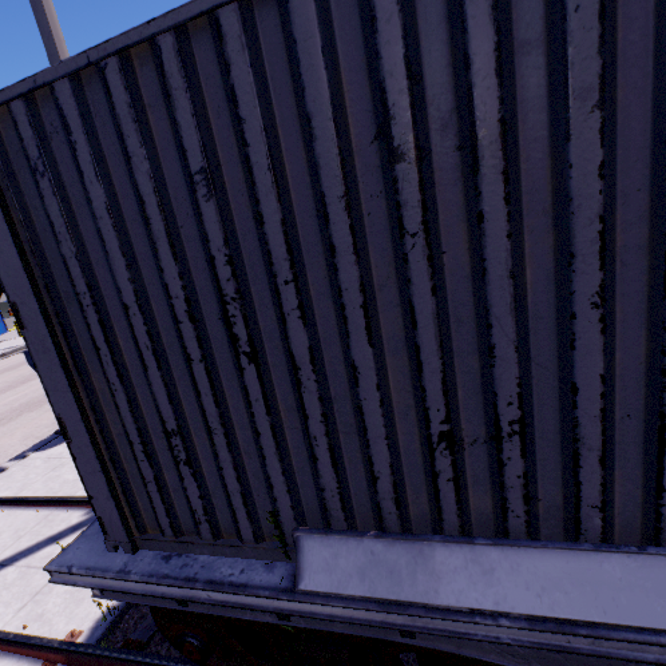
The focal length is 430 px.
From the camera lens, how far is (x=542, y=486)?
1883mm

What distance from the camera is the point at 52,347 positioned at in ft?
7.37

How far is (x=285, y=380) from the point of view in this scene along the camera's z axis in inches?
80.4

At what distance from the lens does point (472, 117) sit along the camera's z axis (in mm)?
1537

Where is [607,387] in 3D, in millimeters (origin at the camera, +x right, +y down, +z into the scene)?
(1029, 212, 1691)

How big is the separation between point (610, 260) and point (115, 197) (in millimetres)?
2055

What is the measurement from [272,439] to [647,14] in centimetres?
205

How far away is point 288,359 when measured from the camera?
199 centimetres

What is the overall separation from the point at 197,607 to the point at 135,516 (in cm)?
69

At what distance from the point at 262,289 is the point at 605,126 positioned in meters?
1.35

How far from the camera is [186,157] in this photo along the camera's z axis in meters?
1.81

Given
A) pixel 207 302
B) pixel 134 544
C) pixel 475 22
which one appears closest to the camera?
pixel 475 22

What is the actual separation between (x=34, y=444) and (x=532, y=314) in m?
10.3

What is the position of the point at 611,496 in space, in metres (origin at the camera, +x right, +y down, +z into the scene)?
(1.14, 0.68, 1.82)

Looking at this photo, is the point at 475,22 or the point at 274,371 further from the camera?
the point at 274,371

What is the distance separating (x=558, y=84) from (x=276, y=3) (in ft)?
3.33

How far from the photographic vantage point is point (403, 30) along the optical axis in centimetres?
151

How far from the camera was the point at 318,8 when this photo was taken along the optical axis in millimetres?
1560

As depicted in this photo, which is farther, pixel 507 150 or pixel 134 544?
pixel 134 544

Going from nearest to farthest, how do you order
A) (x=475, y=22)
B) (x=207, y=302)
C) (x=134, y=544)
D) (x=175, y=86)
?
(x=475, y=22) < (x=175, y=86) < (x=207, y=302) < (x=134, y=544)

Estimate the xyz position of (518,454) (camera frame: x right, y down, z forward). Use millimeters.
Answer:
(770, 515, 1834)

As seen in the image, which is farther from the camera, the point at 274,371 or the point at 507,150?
the point at 274,371

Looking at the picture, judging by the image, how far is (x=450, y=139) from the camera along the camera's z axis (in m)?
1.60
